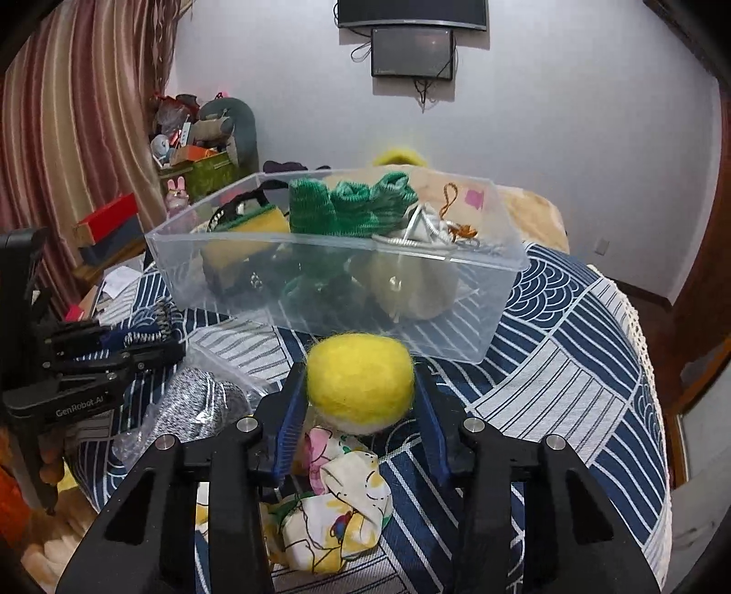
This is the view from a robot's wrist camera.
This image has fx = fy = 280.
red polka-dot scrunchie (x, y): No red polka-dot scrunchie visible
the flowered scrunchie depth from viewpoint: 3.1 in
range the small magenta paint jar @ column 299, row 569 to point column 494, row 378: Not found
